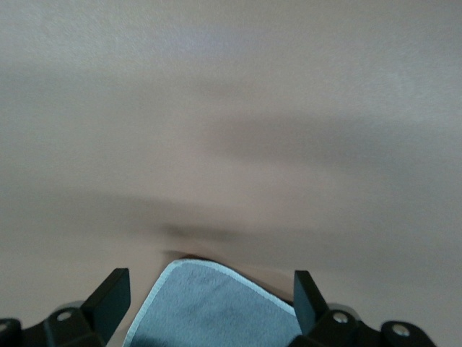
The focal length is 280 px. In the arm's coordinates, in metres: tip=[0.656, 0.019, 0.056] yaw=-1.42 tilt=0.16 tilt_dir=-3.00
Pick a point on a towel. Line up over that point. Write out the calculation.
Towel: pixel (201, 303)
Going straight down, the gripper lands at: (218, 230)
Error right in the image ≈ -0.016 m
Error up in the image ≈ -0.068 m
Image right, in the arm's axes = (cos(yaw), sin(yaw)) = (cos(-1.42), sin(-1.42)) = (0.150, -0.989)
Image up, in the arm's axes = (-sin(yaw), cos(yaw)) = (0.989, 0.150)
Move = error right × image right + error up × image up = -0.016 × (0.150, -0.989) + (-0.068) × (0.989, 0.150) = (-0.070, 0.006) m
Goal = tip + move = (0.656, 0.019) + (-0.070, 0.006) = (0.586, 0.025) m
Distance to move = √((-0.070)² + 0.006²) = 0.070 m
Lined up before moving (within 0.02 m)? 0.070 ≥ 0.02, so no
